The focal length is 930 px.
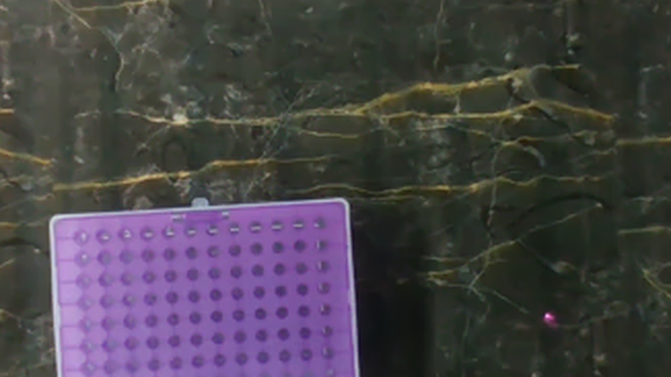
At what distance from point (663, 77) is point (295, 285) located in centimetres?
19.6

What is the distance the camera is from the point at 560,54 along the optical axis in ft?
1.406

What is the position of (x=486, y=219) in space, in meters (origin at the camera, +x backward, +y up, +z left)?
(-0.425, -0.014, -0.069)

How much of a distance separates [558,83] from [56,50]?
228 mm

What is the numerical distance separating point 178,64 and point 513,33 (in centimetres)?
15.3

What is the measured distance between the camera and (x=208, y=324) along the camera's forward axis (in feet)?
1.224

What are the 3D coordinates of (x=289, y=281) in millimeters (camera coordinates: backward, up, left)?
(-375, -38, 19)

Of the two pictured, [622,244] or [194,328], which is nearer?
[194,328]

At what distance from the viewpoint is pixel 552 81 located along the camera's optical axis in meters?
0.428

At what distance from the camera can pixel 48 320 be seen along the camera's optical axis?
0.412 metres

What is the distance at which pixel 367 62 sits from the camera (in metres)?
0.424

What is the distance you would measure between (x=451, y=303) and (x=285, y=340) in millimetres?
88

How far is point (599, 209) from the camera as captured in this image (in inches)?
16.85

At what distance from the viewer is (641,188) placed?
429 mm

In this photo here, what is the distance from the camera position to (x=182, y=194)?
0.417m

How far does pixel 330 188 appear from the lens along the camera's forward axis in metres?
0.421

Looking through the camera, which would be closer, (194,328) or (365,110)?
(194,328)

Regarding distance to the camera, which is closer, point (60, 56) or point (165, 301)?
point (165, 301)

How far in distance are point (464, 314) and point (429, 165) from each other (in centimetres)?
6.9

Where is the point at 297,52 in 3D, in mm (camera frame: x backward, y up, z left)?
(-422, 62, 17)
